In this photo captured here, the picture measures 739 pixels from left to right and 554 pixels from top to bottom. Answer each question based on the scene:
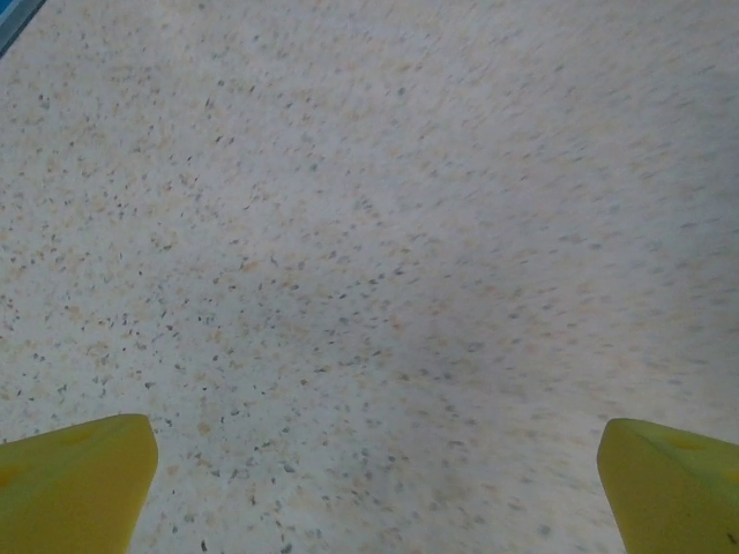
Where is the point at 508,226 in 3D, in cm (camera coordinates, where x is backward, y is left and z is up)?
(-21.3, -6.6, 2.4)

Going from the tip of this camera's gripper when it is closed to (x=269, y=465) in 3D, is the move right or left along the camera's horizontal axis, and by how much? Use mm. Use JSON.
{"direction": "left", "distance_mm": 38}

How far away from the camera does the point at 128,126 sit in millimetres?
232

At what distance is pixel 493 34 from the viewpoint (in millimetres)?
271

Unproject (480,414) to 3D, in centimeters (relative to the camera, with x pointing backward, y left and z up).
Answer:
(-17.6, -4.4, -5.4)

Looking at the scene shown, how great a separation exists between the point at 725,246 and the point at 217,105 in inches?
10.41

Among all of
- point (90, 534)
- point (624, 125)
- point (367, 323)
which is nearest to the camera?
point (90, 534)

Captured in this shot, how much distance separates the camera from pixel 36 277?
0.195 meters

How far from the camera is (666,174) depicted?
0.230 metres

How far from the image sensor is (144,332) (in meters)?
0.186

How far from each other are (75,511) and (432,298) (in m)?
0.148

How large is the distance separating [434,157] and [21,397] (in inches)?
8.19

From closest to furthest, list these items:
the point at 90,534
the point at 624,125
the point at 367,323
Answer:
the point at 90,534, the point at 367,323, the point at 624,125

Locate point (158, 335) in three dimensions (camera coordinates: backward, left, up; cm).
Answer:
(-18.5, 8.7, -2.4)

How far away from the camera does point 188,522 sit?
0.157 metres

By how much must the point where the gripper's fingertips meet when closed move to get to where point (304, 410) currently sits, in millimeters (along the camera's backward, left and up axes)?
(-82, 27, -18)

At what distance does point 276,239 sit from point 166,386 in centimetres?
7.7

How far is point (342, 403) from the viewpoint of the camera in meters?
0.176

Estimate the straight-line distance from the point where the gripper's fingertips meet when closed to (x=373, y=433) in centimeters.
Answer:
8.3

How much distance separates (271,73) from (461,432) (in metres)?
0.211

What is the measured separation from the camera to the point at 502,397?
0.179m

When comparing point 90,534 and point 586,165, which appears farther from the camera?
point 586,165

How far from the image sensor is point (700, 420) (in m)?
0.178

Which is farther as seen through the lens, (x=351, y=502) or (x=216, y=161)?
(x=216, y=161)

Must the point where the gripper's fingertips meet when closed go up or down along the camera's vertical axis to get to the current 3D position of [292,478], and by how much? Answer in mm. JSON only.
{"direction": "down", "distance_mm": 40}

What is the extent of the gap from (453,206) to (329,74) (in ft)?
0.353

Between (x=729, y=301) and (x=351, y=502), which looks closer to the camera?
(x=351, y=502)
